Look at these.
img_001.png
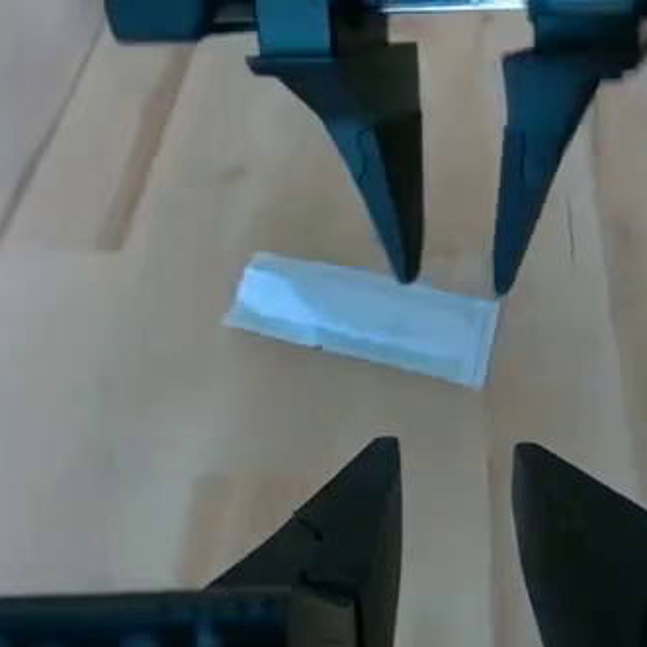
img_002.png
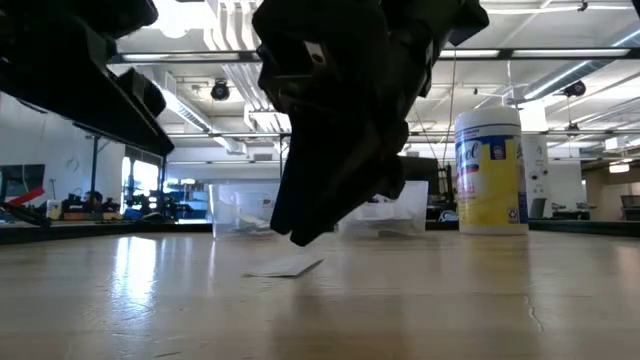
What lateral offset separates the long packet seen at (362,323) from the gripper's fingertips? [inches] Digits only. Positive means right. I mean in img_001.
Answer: -1.0
